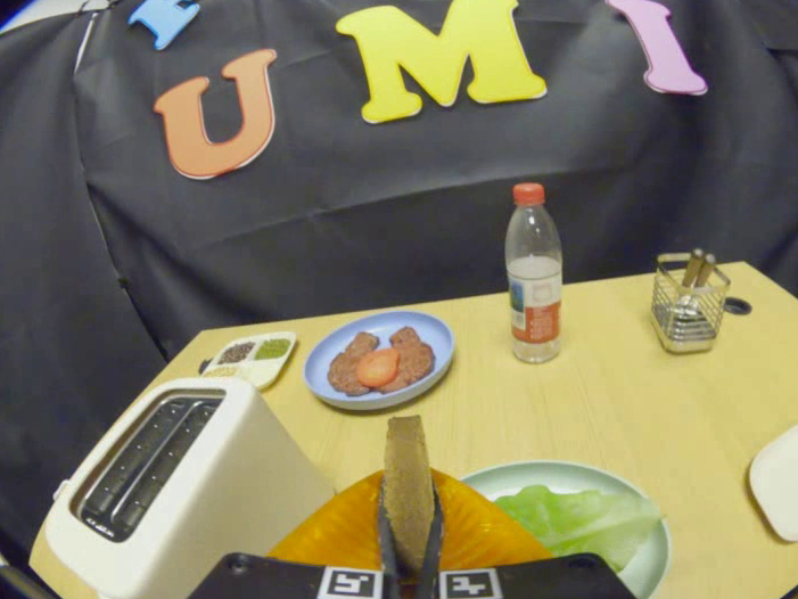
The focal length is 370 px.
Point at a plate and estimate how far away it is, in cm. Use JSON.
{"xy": [383, 322], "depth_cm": 57.1}
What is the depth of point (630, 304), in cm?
51.4
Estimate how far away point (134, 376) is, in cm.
70.2
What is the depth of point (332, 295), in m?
0.792
